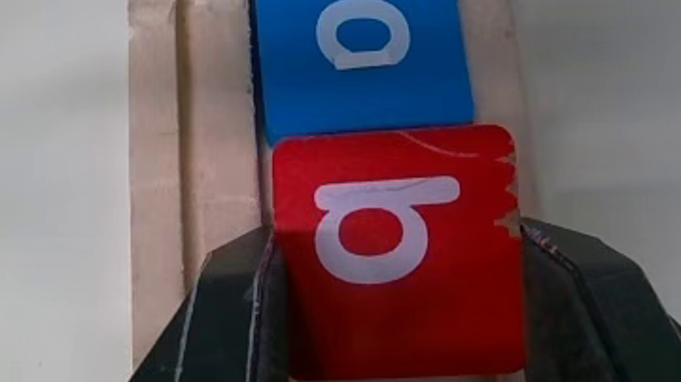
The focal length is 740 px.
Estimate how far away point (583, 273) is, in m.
0.076
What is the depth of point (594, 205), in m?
0.129
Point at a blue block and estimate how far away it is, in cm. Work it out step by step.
Pixel: (360, 33)
Opposite edges: (258, 47), (460, 27)
Span in pixels = sqrt((460 - 258)^2 + (47 - 27)^2) = 203 px
True span ≈ 3.3 cm
Distance from the camera = focal length * true span / span in pixels = 740 * 3.3 / 203 = 12.0 cm
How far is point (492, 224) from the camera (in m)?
0.095
